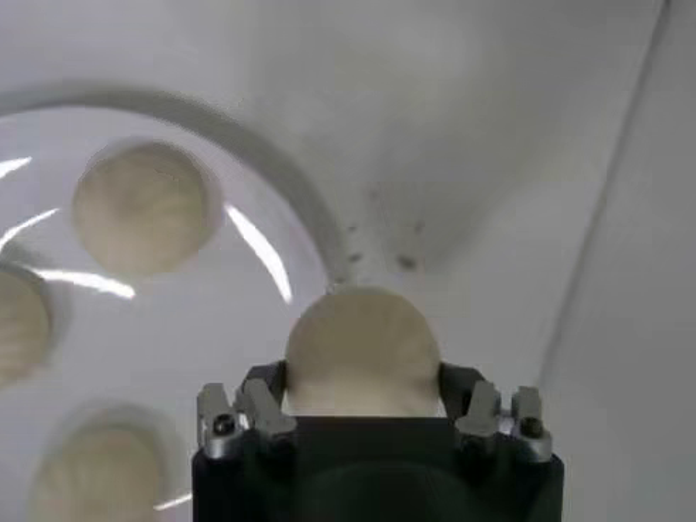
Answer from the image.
How much distance separates the camera from point (536,108)?
A: 42.2 centimeters B: 22.2 centimeters
A
How far away from the viewer does the plate @ (186,292) sit?
A: 16.8 centimeters B: 36.1 centimeters
B
Identify whichever of point (457,64) and point (23,82) lies farther from the camera.
A: point (457,64) B: point (23,82)
A
dist point (23,82) to the plate @ (186,292)?
A: 40.3 centimeters B: 18.5 centimeters
B
what is distance of point (693,131) to the camera
A: 73.8 centimeters B: 35.0 centimeters
B
Please tell me the depth of point (576,362) as seen from the camera.
A: 35.3 centimeters B: 151.0 centimeters C: 312.1 centimeters D: 73.1 centimeters
A
Give the depth of point (41,345) relative to the camera.
A: 171.2 centimeters B: 33.8 centimeters C: 99.7 centimeters D: 58.1 centimeters
B
